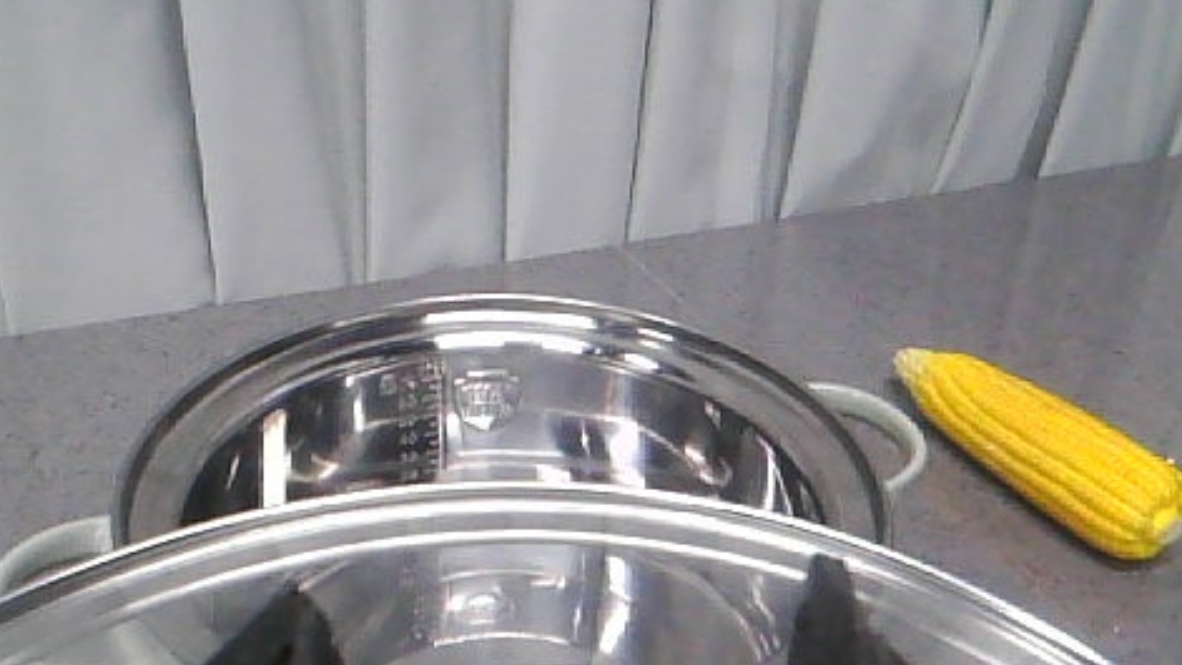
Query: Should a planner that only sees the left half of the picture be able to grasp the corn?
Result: no
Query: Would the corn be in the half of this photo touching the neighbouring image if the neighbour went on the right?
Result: yes
